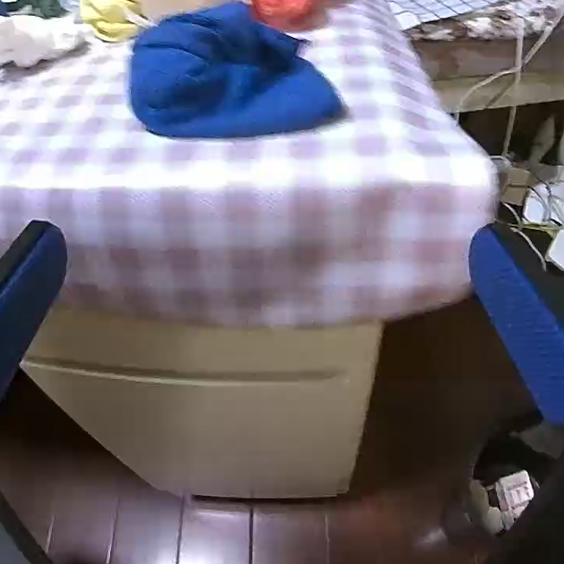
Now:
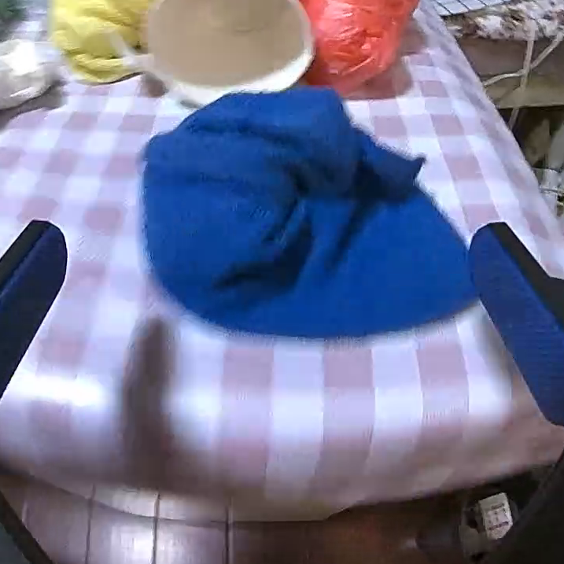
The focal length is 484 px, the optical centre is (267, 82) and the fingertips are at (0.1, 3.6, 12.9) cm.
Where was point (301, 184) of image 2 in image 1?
[222, 53]
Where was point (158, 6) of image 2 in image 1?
out of view
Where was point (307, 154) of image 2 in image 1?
[221, 32]
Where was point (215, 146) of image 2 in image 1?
[164, 27]
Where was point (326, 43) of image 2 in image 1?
out of view
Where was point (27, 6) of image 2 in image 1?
[64, 4]
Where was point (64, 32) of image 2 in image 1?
[89, 8]
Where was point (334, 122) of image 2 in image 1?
[238, 13]
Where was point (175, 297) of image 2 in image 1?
[144, 125]
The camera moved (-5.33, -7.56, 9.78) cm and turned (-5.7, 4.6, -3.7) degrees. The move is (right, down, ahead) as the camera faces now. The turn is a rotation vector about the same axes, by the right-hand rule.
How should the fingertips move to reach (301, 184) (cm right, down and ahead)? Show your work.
In image 1: (222, 53)
Lens distortion: small
Without the rotation = (222, 53) rotated by (5.7, -4.6, 3.7) degrees = (185, -1)
Parallax in y = -1 - 184 = -185 px
Pixels from centre = -1 - 82 = -83 px
Depth = (focal length · move down - pixels from centre · move ahead) / parallax = (484 · (-7.56) - (-83) · 9.78) / (-185) = (-3659.04 - (-811.74)) / (-185) = -2847.3 / (-185) = 15.4 cm
Right of the camera = (x - centre x) · depth / focal length = (301 - 267) · 15.4 / 484 = 1.1 cm
Down from the camera = (y - centre y) · depth / focal length = (184 - 82) · 15.4 / 484 = 3.2 cm
Offset = (right, down, depth) - fingertips = (1.1, 3.2, 15.4) - (0.1, 3.6, 12.9) = (1.0, -0.4, 2.5) cm
Between the fingers? no
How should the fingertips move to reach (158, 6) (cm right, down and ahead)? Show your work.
In image 1: out of view, so can't triangulate
Estimated depth ≈ 20.6 cm
Right of the camera ≈ -4.8 cm
Down from the camera ≈ -3.3 cm
Offset = (right, down, depth) - fingertips = (-4.8, -3.3, 20.6) - (0.1, 3.6, 12.9) = (-4.9, -6.9, 7.7) cm
Between the fingers? no
